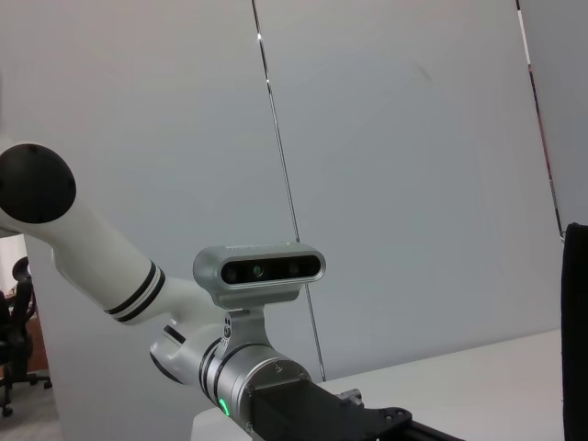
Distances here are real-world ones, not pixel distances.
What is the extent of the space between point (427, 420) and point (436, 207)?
339 millimetres

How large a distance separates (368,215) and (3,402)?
8.199 feet

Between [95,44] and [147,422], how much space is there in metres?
0.568

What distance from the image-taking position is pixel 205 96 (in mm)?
842

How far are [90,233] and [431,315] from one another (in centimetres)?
58.3

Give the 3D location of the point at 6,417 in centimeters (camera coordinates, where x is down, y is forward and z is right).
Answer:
(91.2, 261.0, -136.6)

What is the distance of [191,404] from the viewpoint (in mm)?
848

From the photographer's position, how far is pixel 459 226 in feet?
2.860

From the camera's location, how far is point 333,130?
85.6cm

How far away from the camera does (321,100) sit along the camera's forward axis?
0.853 metres

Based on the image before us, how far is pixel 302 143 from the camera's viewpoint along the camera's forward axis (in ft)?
2.800

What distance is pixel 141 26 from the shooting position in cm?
83.4

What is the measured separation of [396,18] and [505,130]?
9.54 inches

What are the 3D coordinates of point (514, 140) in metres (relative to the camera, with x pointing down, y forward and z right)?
(-0.128, 0.874, 0.335)

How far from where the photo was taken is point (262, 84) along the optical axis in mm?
848

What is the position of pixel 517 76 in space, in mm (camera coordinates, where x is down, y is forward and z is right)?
(-226, 872, 338)

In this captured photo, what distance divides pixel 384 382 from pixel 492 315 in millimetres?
216

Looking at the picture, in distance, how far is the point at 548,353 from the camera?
0.801 m
